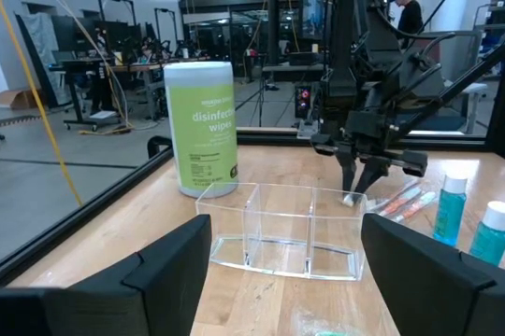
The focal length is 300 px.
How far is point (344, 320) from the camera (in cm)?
28.7
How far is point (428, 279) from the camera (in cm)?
7.1
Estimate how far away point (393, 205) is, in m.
0.475
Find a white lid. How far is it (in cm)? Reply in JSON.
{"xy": [500, 214], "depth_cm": 26.3}
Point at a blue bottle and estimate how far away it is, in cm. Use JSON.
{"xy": [492, 238], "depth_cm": 27.5}
